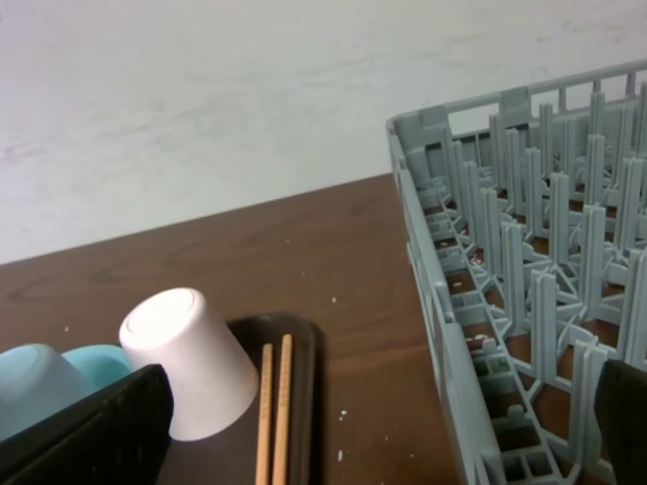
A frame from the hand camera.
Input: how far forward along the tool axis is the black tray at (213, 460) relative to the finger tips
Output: That'd be 122mm.
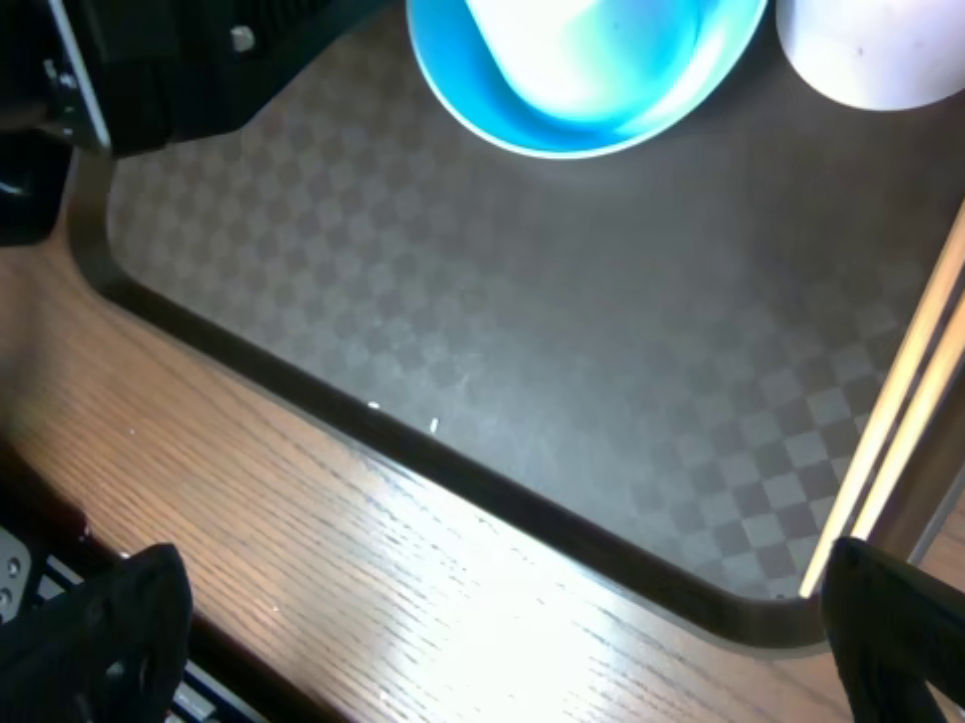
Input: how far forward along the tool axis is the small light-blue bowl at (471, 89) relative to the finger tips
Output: That'd be 173mm.
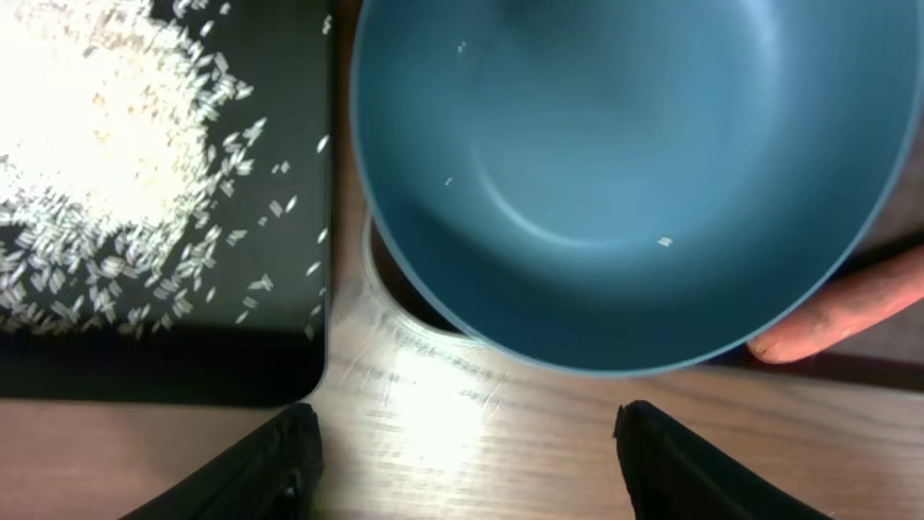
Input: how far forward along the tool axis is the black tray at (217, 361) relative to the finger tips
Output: That'd be 104mm.
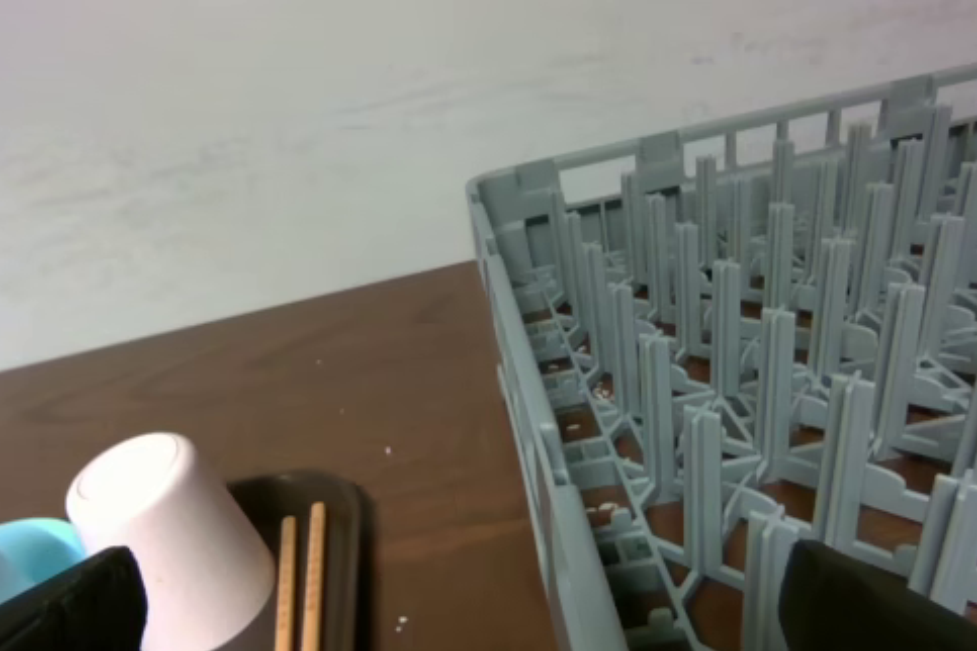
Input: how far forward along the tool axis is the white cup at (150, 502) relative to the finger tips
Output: That'd be 146mm.
